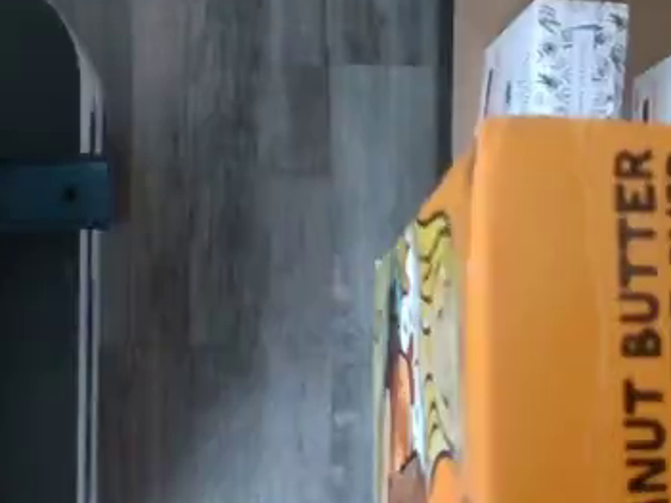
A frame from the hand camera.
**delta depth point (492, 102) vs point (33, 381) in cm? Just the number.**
24.1

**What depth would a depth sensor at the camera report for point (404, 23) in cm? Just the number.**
104.3

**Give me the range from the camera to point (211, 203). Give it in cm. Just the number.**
101.8

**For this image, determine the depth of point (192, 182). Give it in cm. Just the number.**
101.8

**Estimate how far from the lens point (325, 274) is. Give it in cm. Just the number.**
102.4

